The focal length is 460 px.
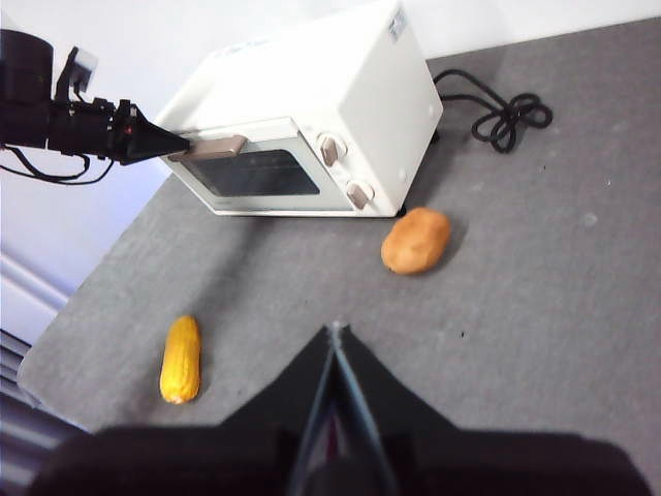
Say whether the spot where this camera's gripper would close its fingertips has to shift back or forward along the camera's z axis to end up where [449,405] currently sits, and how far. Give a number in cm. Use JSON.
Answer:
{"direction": "forward", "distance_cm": 30.5}

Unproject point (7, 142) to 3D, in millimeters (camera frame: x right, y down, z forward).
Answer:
(-349, -110, 491)

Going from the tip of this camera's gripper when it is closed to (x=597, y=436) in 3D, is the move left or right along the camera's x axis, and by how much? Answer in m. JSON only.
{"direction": "right", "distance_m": 0.204}

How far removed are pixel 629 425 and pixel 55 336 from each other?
88.3 cm

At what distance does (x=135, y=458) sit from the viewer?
53 millimetres

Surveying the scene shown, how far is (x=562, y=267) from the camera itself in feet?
1.542

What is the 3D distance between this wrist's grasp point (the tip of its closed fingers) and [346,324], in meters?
0.425

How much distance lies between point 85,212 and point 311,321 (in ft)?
4.021

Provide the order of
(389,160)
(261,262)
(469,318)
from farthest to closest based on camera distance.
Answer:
1. (261,262)
2. (389,160)
3. (469,318)

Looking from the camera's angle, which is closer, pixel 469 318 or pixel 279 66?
pixel 469 318

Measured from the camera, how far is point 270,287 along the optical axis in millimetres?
658

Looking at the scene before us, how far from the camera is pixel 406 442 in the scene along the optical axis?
61 millimetres

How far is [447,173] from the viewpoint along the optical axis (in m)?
0.632

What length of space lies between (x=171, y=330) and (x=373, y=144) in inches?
14.82

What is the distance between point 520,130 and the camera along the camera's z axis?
0.615 meters

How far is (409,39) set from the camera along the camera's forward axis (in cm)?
58.1

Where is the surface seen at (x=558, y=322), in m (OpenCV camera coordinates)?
(0.205, 0.071, 0.437)

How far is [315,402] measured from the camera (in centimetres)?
8.7

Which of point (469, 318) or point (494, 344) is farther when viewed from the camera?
point (469, 318)

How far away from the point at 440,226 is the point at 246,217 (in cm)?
38.8

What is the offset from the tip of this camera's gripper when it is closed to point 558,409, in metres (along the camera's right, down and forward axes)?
(0.184, 0.111, 0.260)

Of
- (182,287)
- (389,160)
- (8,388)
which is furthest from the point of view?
(8,388)

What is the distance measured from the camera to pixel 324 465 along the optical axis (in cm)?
8.6

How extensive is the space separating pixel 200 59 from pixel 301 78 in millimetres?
588

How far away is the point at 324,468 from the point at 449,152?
0.617m

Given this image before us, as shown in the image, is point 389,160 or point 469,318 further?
point 389,160

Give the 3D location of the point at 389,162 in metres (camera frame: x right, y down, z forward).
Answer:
(0.062, -0.102, 0.563)
